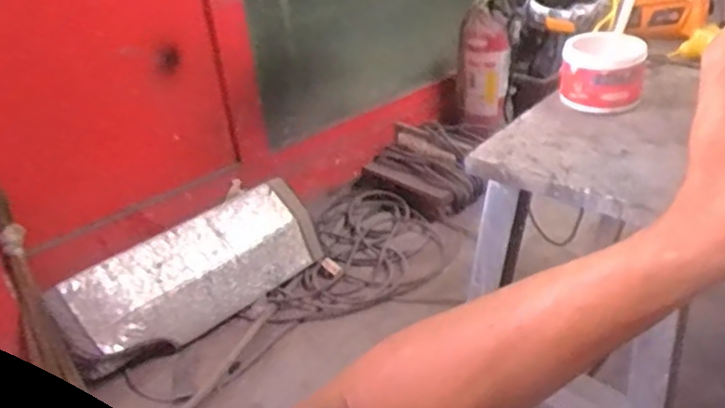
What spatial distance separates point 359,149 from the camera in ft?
6.32

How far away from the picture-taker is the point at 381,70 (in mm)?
1948

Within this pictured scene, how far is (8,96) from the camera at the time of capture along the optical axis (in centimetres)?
128.8

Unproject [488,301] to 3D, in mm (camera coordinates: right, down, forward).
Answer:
(73, 57, 384)

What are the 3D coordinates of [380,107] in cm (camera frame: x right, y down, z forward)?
(5.2, -28.4, 194.5)

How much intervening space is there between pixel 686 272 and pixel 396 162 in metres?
1.56

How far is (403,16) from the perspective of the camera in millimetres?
1951

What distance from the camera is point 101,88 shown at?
1453 mm

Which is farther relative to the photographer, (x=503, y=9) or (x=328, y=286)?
(x=503, y=9)

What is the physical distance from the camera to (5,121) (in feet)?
4.22

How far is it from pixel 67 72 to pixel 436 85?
109.3cm

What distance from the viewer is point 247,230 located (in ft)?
4.98

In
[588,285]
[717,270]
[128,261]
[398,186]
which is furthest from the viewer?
[398,186]

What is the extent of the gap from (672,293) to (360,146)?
1.64 metres

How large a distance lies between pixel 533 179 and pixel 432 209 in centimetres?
102.7

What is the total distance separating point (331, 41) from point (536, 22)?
75.5 centimetres

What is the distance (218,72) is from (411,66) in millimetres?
655

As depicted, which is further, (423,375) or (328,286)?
(328,286)

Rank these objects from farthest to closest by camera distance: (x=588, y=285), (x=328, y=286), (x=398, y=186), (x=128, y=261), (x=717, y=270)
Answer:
1. (x=398, y=186)
2. (x=328, y=286)
3. (x=128, y=261)
4. (x=588, y=285)
5. (x=717, y=270)

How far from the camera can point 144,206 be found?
4.989 ft

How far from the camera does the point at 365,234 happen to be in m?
1.73

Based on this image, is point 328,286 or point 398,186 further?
point 398,186

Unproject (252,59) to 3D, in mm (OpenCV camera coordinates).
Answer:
(-272, -357, 1644)
